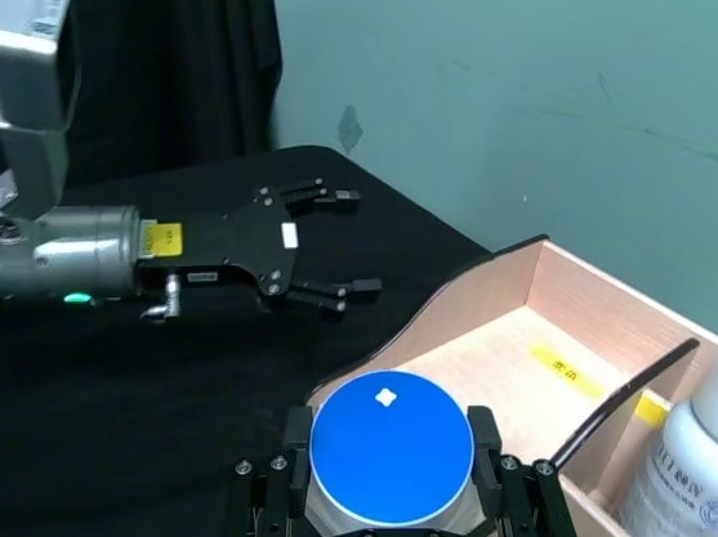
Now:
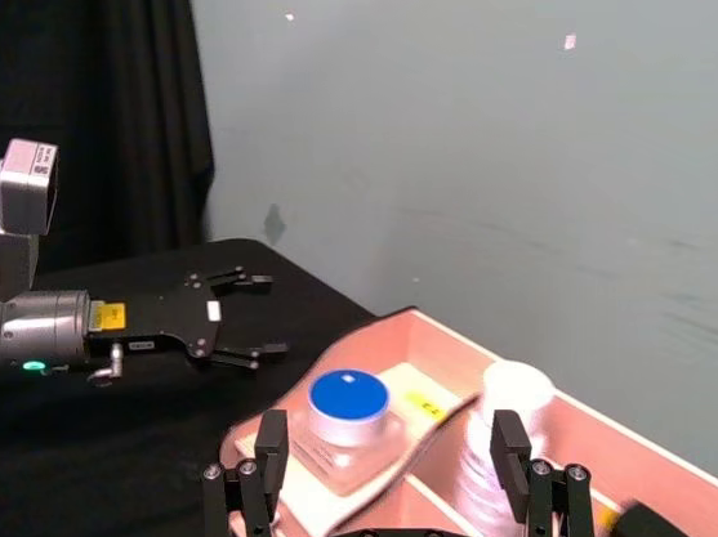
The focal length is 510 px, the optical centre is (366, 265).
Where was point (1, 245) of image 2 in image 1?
[10, 145]
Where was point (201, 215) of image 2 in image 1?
[268, 119]
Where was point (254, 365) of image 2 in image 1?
[341, 306]
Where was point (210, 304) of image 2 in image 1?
[285, 226]
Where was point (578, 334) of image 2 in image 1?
out of view
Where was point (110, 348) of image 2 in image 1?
[164, 280]
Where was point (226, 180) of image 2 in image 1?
[294, 78]
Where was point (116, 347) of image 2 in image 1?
[172, 278]
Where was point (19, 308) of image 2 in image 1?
[53, 228]
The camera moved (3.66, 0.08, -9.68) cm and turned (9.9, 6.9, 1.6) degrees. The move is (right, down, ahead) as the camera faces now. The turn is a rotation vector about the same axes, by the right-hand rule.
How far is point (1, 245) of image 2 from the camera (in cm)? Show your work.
Match in image 1: (10, 145)
Lens distortion: small
Corrected for the turn = (10, 145) rotated by (-9.9, -6.9, -1.6) degrees = (-82, 240)
Parallax in x = -82 - 1 = -83 px
Pixels from centre = -82 - 366 = -448 px
Depth = (focal length * move right - pixels from centre * move ahead) / parallax = (510 * 3.66 - (-448) * (-9.68)) / (-83) = (1866.6 - 4336.64) / (-83) = -2470.04 / (-83) = 29.8 cm
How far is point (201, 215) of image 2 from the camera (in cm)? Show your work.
Match in image 1: (268, 119)
Lens distortion: small
Corrected for the turn = (268, 119) rotated by (-9.9, -6.9, -1.6) degrees = (204, 211)
Parallax in y = 211 - 215 = -4 px, too small to triangulate
Depth by eye: about 109.5 cm
